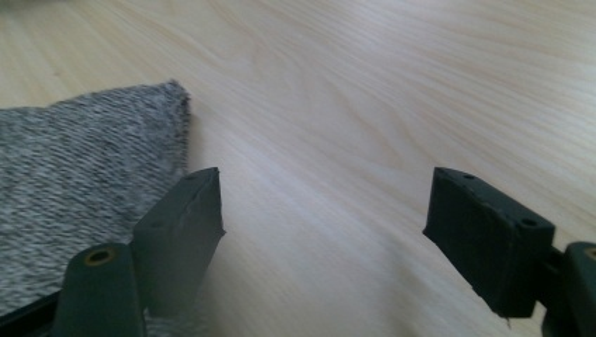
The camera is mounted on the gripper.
distance from camera to point <148, 289>? No need to be exact. Spell it out.
Sixty-three millimetres
Distance of point <152, 260> relative to point <526, 167>? No need to be exact. Spell it out.
One hundred sixty-two millimetres
What's the camera's distance to point <526, 167>? No need to be exact. Spell it out.
One hundred forty-four millimetres
Does point <152, 260> lie beyond 80 millimetres of the camera?
No
Which is further into the scene, point <287, 254> or point <440, 113>?
Point <440, 113>
What is the range offset of point <585, 101> behind point <411, 253>? No need to be exact. Spell it out.
Thirty-three millimetres
